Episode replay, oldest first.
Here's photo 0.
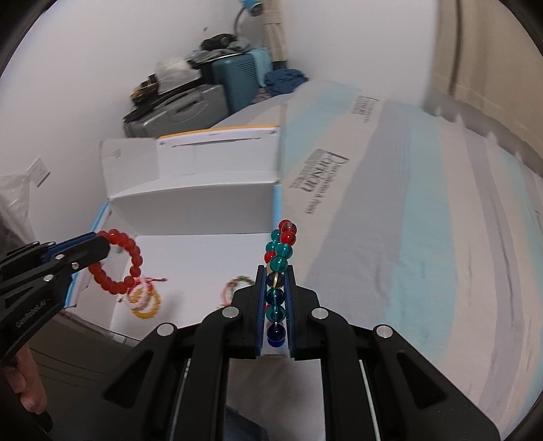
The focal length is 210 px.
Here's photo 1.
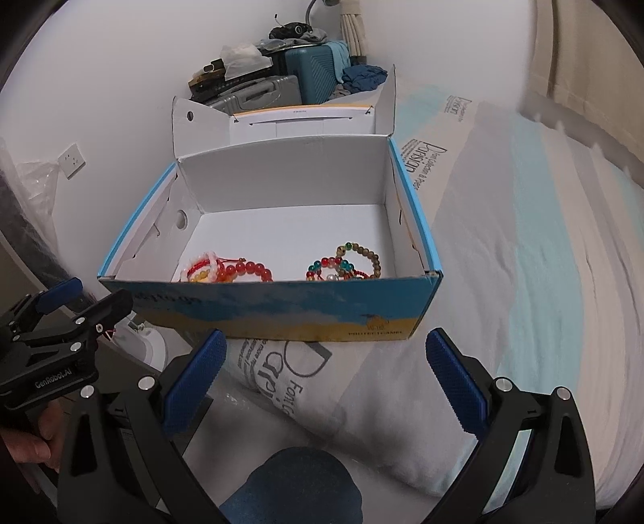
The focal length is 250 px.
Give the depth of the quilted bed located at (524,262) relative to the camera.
Around 290 mm.

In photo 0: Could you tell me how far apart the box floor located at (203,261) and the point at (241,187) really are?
Roughly 154 mm in a straight line.

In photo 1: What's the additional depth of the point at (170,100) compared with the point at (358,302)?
450 mm farther.

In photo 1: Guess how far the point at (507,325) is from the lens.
About 237 mm.

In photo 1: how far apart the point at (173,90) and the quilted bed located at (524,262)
~1140 mm

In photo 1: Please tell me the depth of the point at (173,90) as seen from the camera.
It's about 622 mm away.

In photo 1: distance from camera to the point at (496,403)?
56 mm.

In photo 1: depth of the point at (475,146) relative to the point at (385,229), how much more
The point at (475,146) is farther by 203 mm.

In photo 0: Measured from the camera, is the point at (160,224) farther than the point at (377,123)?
no

